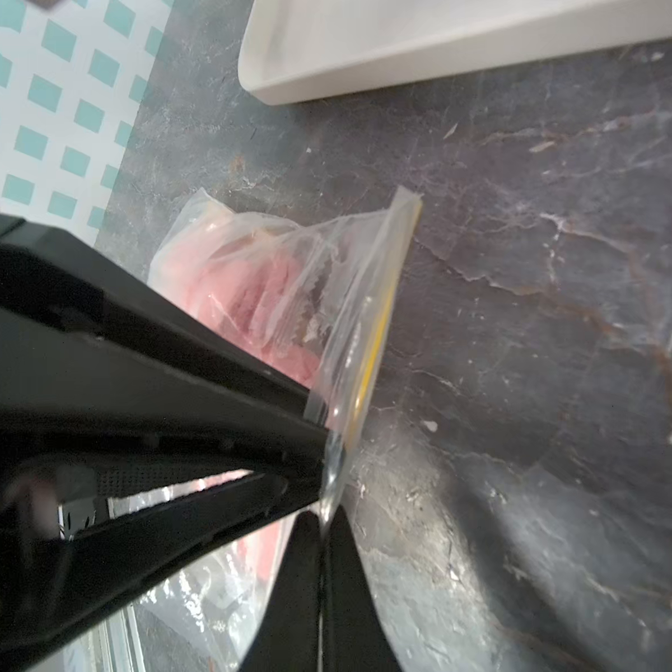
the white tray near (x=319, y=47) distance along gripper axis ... 17.8 centimeters.
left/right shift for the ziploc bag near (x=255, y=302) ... Left 2.9 centimeters.
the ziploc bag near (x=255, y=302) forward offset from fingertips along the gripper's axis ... 9.9 centimeters.
